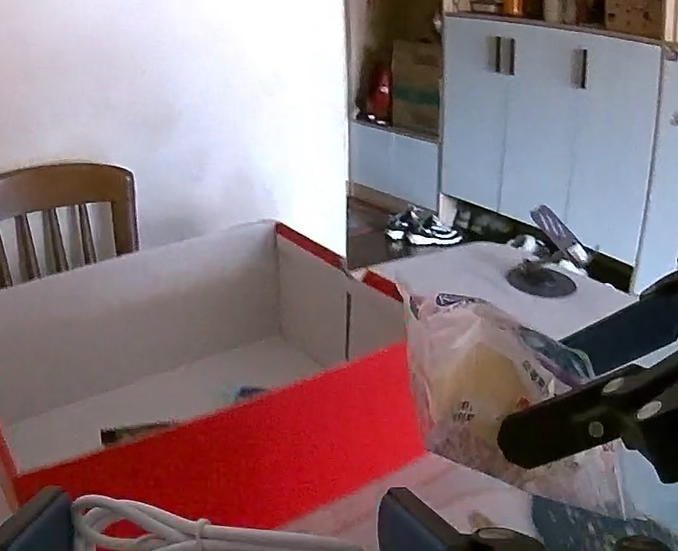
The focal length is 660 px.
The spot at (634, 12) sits 227.5 cm from the camera.
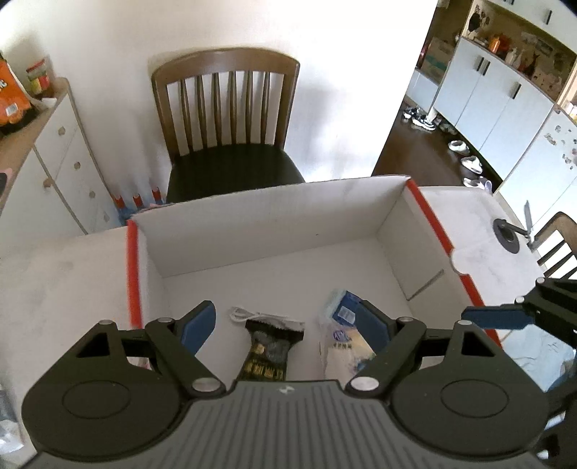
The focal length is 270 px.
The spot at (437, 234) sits 24.6 cm from the camera.
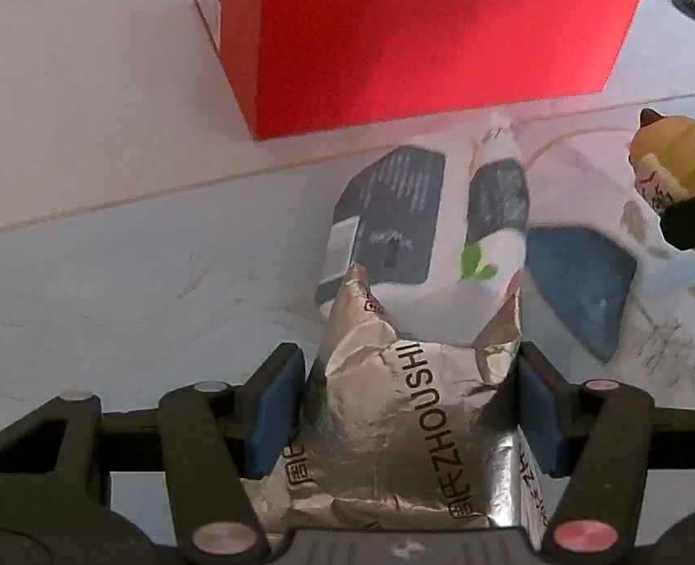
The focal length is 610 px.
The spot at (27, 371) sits 23.7 cm from the camera.
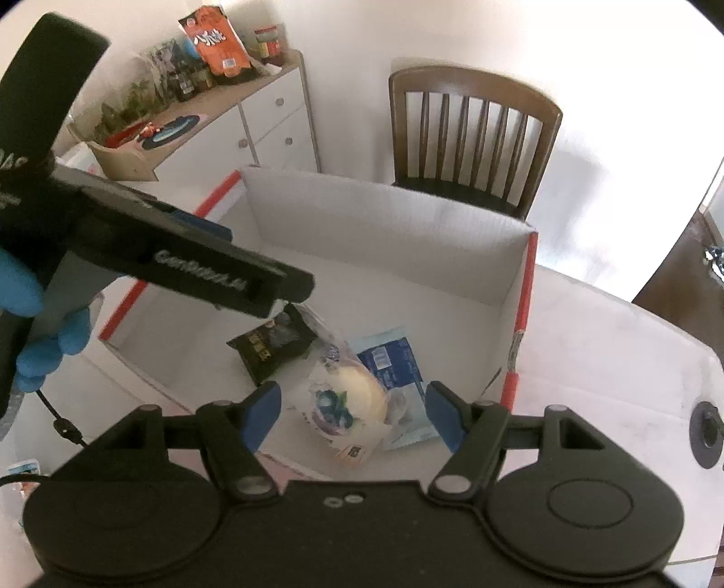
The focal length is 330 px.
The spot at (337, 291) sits 31.7 cm from the camera.
